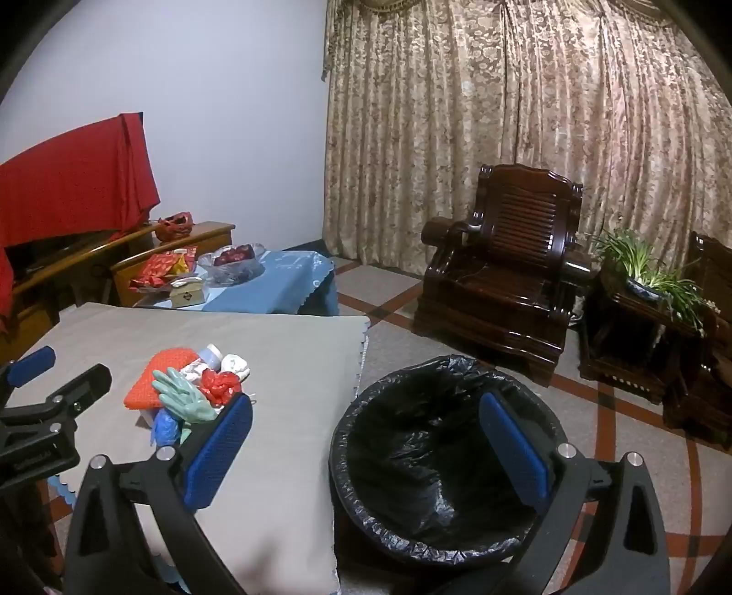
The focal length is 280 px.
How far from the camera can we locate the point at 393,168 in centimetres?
212.7

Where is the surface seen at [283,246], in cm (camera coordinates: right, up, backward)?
(-76.8, 60.9, -248.5)

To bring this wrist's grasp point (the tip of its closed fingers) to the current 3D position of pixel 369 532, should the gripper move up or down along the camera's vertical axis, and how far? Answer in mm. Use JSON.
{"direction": "down", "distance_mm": 201}

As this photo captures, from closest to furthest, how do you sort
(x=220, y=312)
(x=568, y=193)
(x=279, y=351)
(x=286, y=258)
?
(x=279, y=351) → (x=220, y=312) → (x=286, y=258) → (x=568, y=193)

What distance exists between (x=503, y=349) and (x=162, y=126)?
8.125 feet

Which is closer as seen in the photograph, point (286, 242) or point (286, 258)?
point (286, 258)

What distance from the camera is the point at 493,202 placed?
1580 millimetres

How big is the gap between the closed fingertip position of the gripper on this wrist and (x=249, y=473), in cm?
30.9

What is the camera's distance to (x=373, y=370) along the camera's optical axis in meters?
1.287

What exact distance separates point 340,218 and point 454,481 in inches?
100.79

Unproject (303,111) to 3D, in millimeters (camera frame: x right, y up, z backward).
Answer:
(-581, 1857, -2075)

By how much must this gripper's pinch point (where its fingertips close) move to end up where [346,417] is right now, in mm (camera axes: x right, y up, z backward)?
(-31, -117, -262)

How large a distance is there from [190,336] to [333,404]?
1.420 feet

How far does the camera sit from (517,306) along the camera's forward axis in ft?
3.722

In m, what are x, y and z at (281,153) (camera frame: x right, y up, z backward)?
(-0.740, 1.389, -2.098)

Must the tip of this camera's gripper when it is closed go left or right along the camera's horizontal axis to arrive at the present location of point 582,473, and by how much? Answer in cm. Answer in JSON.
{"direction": "right", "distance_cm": 5.8}

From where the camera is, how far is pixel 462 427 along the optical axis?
45.2 centimetres

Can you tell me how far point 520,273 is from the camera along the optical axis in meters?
1.517

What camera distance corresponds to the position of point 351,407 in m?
0.406

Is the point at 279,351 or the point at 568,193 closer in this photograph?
the point at 279,351

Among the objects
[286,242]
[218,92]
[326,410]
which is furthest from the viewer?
[286,242]

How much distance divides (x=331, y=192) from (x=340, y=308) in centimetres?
141.0

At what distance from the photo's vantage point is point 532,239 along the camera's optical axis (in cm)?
147.4

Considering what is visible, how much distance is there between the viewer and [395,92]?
5.953 ft

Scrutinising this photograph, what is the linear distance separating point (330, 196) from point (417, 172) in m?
0.966

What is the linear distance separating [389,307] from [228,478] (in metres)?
1.611

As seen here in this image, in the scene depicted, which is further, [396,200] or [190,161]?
[396,200]
